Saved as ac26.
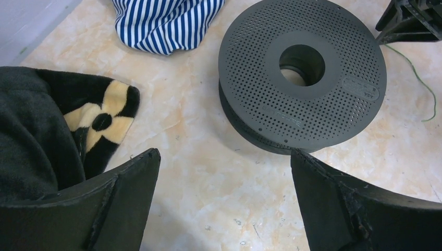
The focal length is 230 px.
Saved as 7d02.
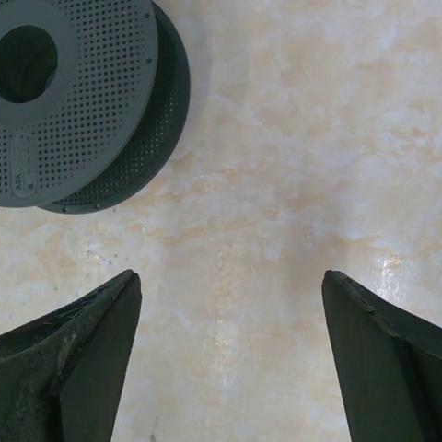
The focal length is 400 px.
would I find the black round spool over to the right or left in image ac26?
right
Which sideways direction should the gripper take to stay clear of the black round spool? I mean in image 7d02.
right
